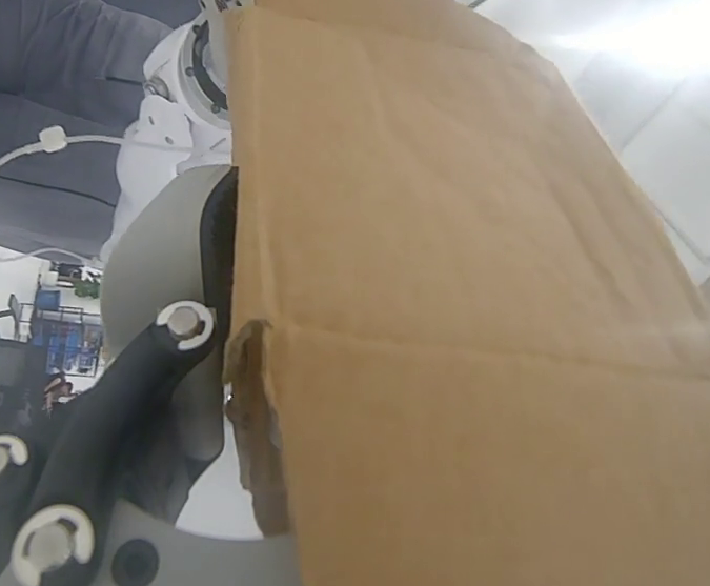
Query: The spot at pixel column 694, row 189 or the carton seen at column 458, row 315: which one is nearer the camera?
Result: The carton seen at column 458, row 315, by the look of it.
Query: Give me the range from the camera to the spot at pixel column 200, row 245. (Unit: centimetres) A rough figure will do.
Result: The spot at pixel column 200, row 245 sits about 10 centimeters away.
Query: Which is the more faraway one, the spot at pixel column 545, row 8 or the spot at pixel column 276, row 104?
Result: Farther: the spot at pixel column 545, row 8
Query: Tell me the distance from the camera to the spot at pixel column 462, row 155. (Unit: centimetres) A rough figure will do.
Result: Around 10 centimeters.
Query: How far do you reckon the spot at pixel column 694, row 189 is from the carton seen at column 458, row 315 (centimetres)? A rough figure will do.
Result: Best guess: 500 centimeters.
